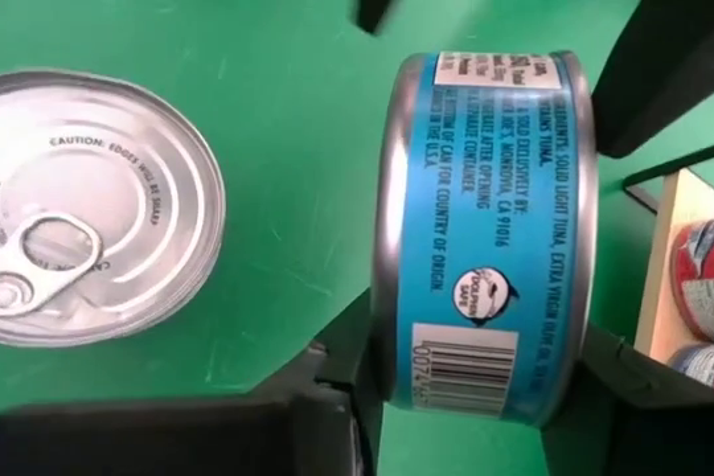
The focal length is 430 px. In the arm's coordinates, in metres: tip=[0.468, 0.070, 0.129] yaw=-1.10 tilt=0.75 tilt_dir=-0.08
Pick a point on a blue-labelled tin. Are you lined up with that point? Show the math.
Blue-labelled tin: at (485, 216)
Spot straight below the gripper: (449, 310)
Error right in the image ~ -0.018 m (measured parallel to the ground, though from here the point appears right of the landing spot)
Error up in the image ~ 0.010 m
Image right, in the arm's axes = (cos(yaw), sin(yaw)) = (cos(-1.10), sin(-1.10)) = (0.454, -0.891)
Image up, in the arm's axes = (-sin(yaw), cos(yaw)) = (0.891, 0.454)
Move = error right * image right + error up * image up = -0.018 * (0.454, -0.891) + 0.010 * (0.891, 0.454) = (0.001, 0.021) m
Goal = tip + move = (0.468, 0.070) + (0.001, 0.021) = (0.469, 0.091) m
Length of the move = sqrt(0.001**2 + 0.021**2) = 0.021 m
Lined up (within 0.02 m)? 0.021 >= 0.02, so no
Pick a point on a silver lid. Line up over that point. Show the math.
Silver lid: at (105, 173)
Spot straight below the gripper: (449, 310)
Error right in the image ~ -0.089 m
Error up in the image ~ 0.044 m
Image right, in the arm's axes = (cos(yaw), sin(yaw)) = (cos(-1.10), sin(-1.10)) = (0.454, -0.891)
Image up, in the arm's axes = (-sin(yaw), cos(yaw)) = (0.891, 0.454)
Move = error right * image right + error up * image up = -0.089 * (0.454, -0.891) + 0.044 * (0.891, 0.454) = (-0.001, 0.099) m
Goal = tip + move = (0.468, 0.070) + (-0.001, 0.099) = (0.467, 0.169) m
Length of the move = sqrt((-0.001)**2 + 0.099**2) = 0.099 m
Lined up to begin with (within 0.02 m)? 0.099 >= 0.02, so no
